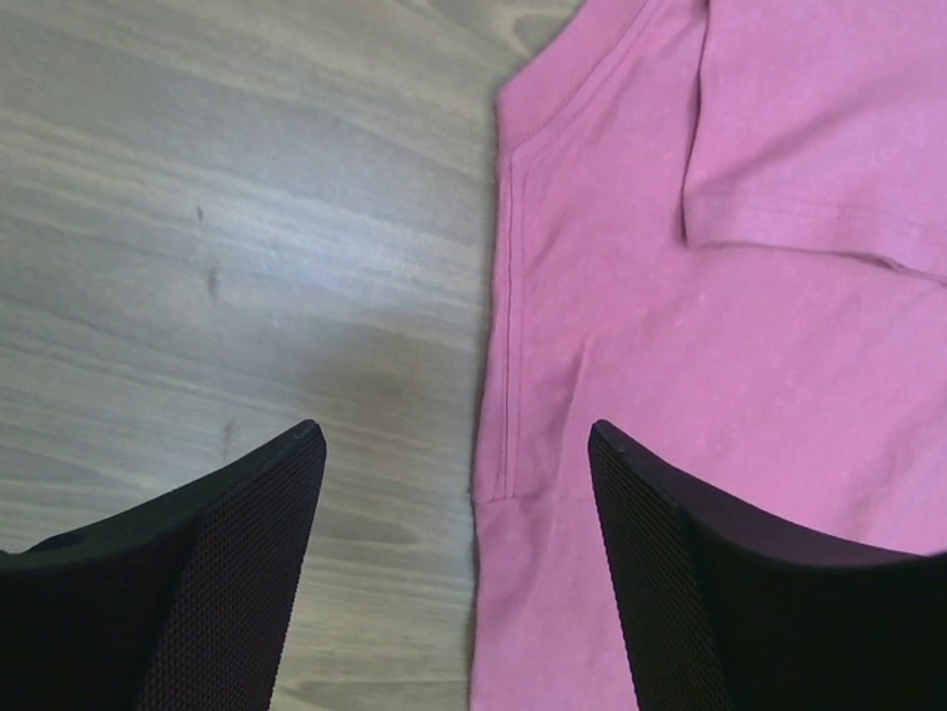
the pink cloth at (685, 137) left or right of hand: Right
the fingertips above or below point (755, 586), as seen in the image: Above
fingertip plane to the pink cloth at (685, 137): 151 millimeters
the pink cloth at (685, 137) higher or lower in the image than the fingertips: Higher
